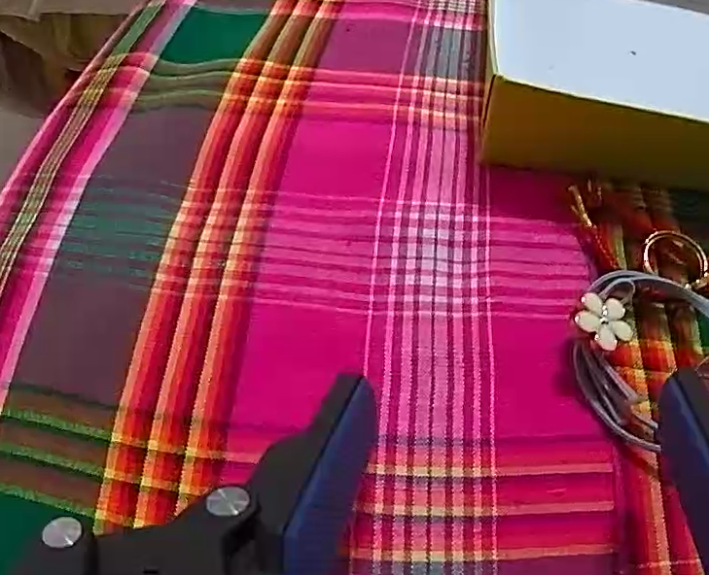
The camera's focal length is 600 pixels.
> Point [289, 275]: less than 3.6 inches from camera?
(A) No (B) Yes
(A)
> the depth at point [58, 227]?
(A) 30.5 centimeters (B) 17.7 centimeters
(B)
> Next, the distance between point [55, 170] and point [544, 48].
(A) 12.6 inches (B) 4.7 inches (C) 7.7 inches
(C)
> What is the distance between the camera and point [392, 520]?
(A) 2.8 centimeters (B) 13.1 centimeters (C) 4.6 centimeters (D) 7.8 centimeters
(B)
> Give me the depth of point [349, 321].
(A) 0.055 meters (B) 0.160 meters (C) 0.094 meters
(B)
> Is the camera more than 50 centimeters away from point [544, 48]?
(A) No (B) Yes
(A)
